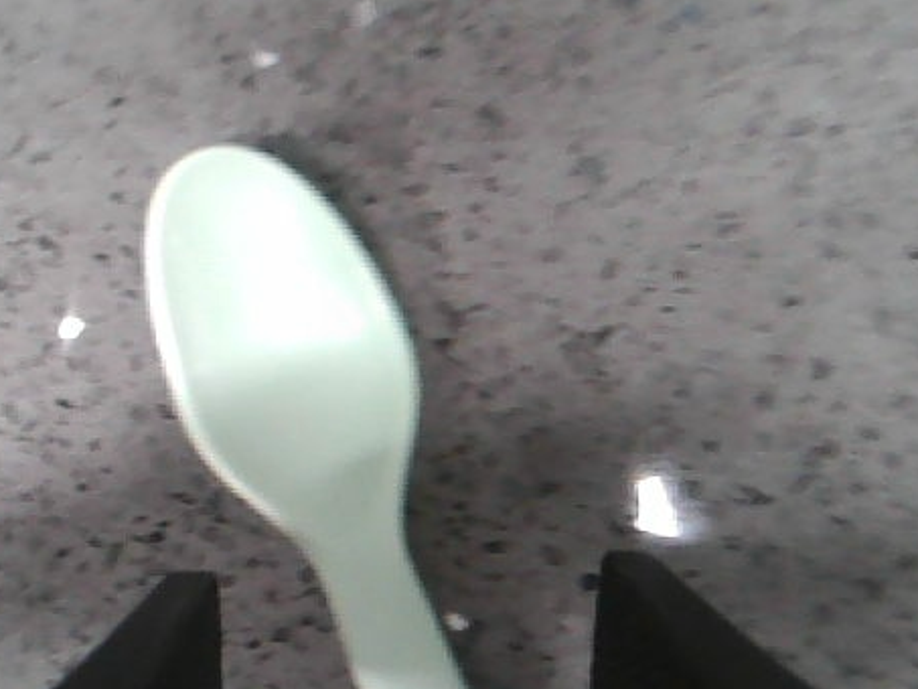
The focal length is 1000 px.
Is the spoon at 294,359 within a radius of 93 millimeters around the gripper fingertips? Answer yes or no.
Yes.
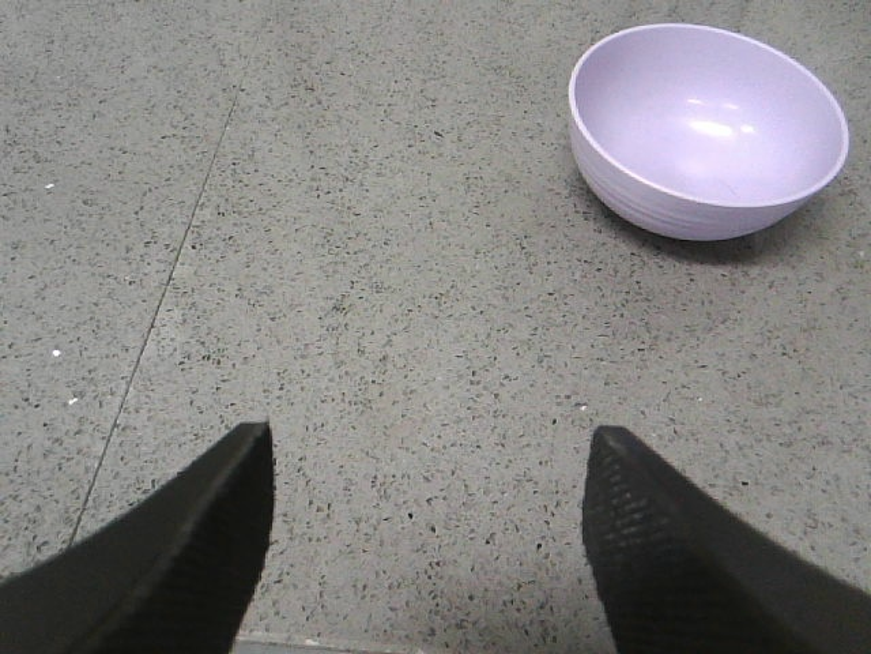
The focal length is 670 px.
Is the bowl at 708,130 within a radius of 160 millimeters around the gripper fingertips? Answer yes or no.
No.
